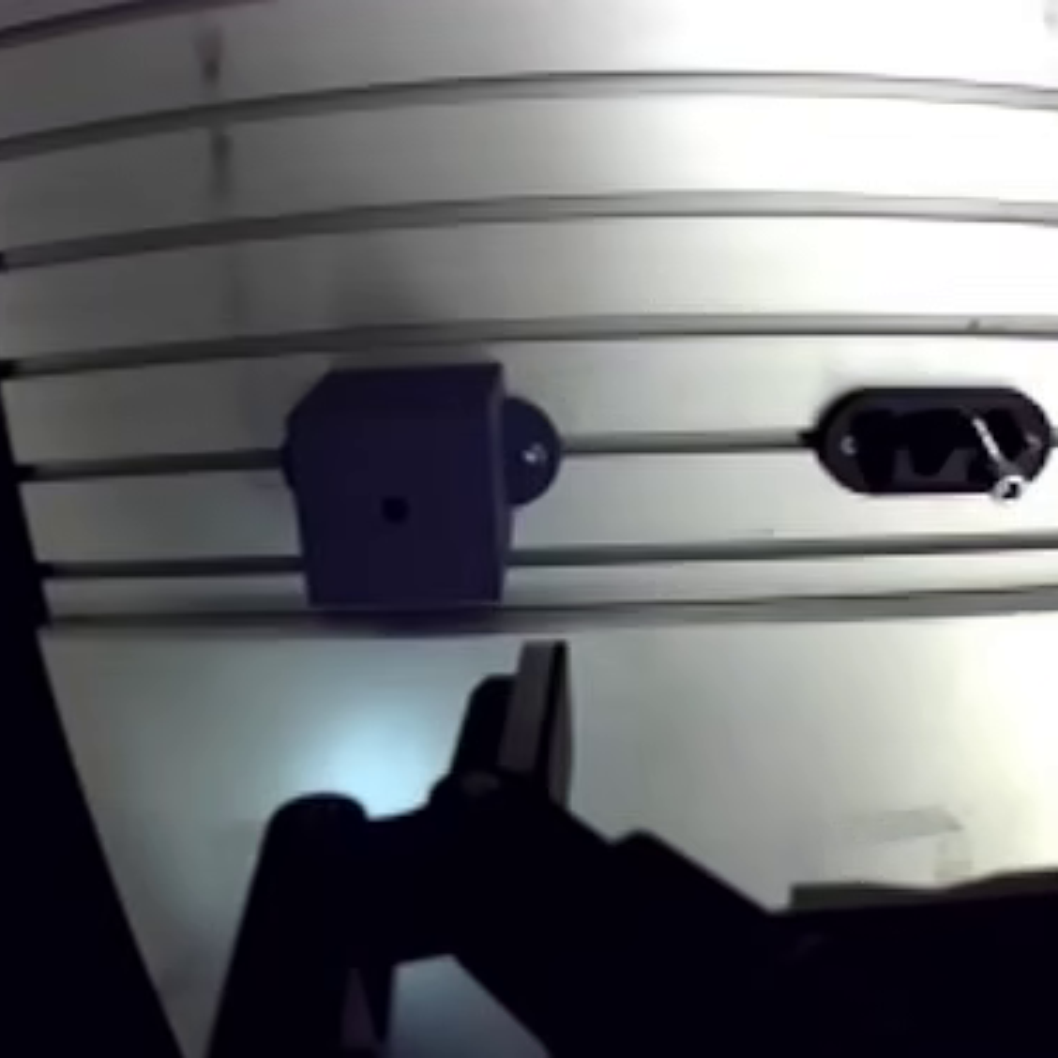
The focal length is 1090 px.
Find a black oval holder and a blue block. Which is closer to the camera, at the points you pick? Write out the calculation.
Black oval holder: at (893, 445), depth ≈ 44.1 cm
Blue block: at (403, 485), depth ≈ 38.2 cm
Depths: 38.2 < 44.1
Closer: blue block
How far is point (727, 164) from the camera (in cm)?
41.0
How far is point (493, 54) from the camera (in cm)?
39.0
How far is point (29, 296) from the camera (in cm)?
41.3
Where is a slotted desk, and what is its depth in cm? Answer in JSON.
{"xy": [865, 251], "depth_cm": 42.5}
